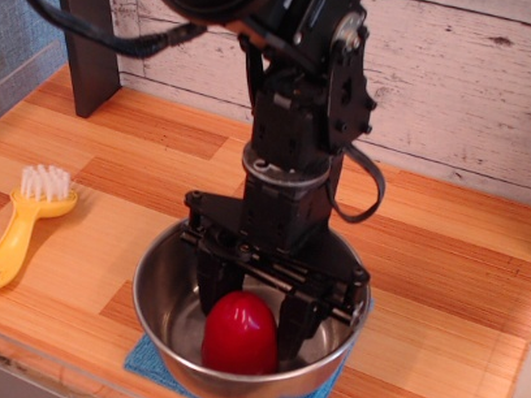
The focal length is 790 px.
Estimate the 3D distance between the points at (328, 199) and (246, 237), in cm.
4.5
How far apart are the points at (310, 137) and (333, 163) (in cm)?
4.0
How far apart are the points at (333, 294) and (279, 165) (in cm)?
7.4
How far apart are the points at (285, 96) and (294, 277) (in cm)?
9.9
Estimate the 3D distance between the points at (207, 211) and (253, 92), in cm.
7.1
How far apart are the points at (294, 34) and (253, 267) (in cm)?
14.6
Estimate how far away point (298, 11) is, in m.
0.28
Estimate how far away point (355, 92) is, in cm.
33.1
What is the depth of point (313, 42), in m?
0.29
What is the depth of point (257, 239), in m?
0.38
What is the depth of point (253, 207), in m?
0.37
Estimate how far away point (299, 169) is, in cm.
34.3
